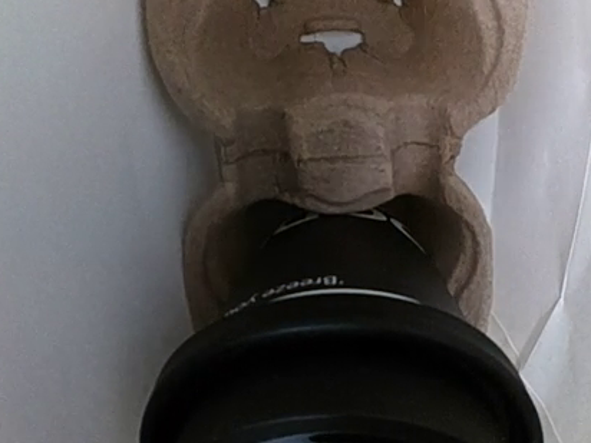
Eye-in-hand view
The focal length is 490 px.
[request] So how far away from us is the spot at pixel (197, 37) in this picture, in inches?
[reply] 4.5
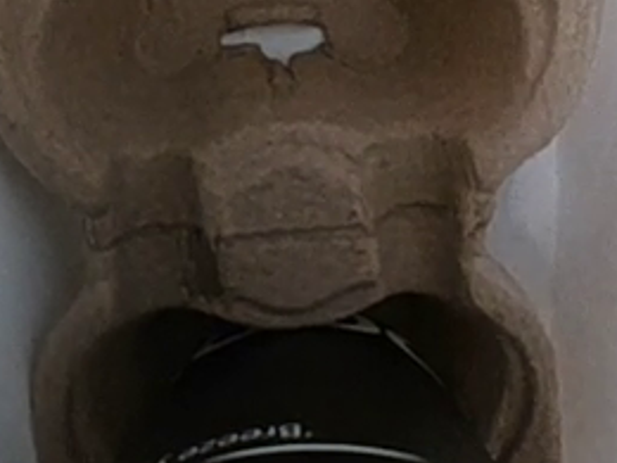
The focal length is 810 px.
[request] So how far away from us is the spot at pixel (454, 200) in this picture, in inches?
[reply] 5.0
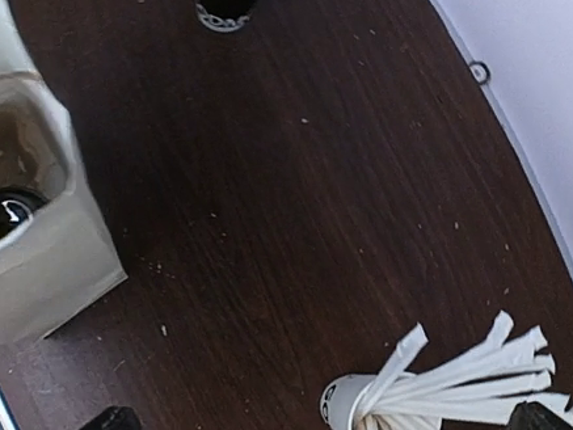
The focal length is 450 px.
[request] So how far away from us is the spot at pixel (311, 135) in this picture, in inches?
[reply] 19.5
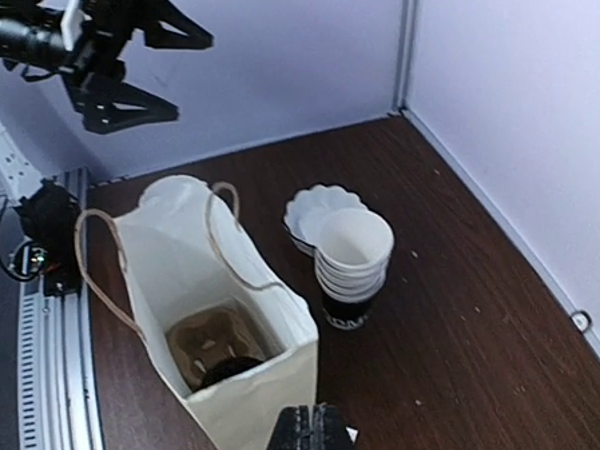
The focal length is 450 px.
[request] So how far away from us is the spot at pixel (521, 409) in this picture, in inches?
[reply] 21.1
